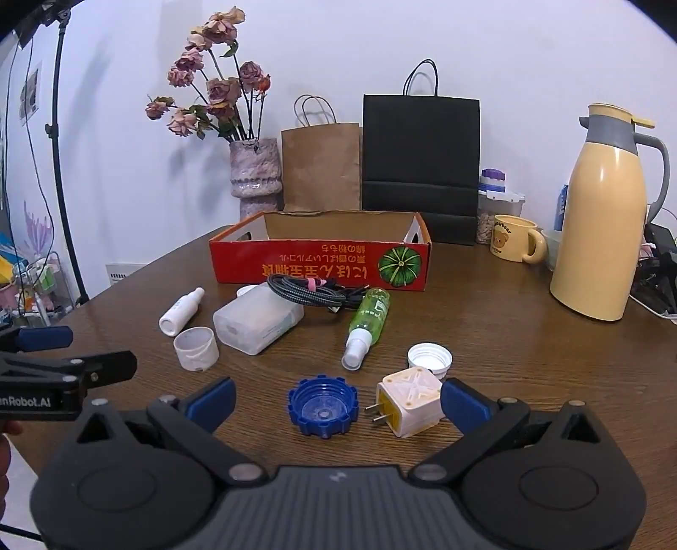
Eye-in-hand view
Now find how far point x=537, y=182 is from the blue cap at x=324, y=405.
75.2 centimeters

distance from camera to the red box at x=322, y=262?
43.5 centimeters

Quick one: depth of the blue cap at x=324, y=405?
23.6 centimeters

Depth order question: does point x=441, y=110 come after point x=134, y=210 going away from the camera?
No

